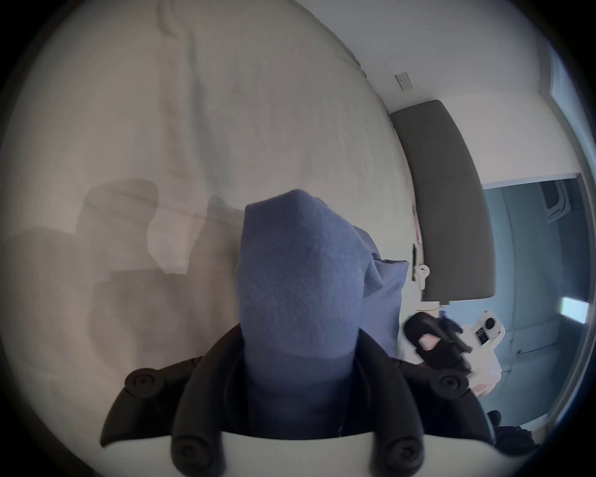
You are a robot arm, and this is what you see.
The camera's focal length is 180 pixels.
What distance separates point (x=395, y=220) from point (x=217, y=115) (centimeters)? 46.1 centimetres
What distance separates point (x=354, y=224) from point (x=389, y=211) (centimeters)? 22.3 centimetres
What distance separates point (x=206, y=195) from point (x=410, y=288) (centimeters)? 70.4 centimetres
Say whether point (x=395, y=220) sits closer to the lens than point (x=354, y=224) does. No
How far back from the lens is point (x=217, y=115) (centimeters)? 9.6 centimetres
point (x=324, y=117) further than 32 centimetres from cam No
